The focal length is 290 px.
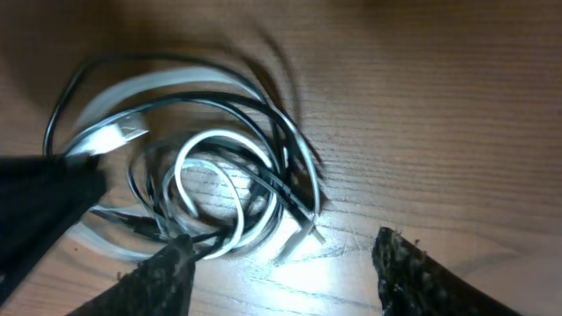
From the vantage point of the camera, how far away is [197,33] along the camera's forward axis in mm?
183

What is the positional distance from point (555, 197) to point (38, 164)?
0.996 feet

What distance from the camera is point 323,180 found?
20.4 cm

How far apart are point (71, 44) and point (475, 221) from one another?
0.307m

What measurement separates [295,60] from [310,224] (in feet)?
0.386

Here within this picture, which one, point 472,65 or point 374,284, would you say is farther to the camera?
point 374,284

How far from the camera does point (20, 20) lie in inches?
7.65

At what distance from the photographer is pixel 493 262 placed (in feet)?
0.679

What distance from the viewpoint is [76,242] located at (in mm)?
249

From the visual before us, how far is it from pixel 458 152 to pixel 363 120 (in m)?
0.065

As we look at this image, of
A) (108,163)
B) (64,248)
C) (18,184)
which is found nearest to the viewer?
(18,184)

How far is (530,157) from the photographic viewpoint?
0.182 m

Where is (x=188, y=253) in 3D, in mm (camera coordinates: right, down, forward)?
(-30, 31, 92)

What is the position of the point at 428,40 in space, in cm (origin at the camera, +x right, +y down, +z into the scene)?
(8.7, -7.0, 16.9)

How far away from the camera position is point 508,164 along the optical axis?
0.606 feet

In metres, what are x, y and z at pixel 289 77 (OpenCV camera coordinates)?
(0.006, -0.052, 0.185)

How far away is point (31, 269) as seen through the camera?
0.455ft

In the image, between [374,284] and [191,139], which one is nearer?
[191,139]

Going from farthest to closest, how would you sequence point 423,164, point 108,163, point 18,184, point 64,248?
point 64,248, point 108,163, point 423,164, point 18,184

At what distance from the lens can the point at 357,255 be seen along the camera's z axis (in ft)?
0.717

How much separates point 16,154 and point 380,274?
0.935ft

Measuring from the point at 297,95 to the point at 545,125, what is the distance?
0.502 ft
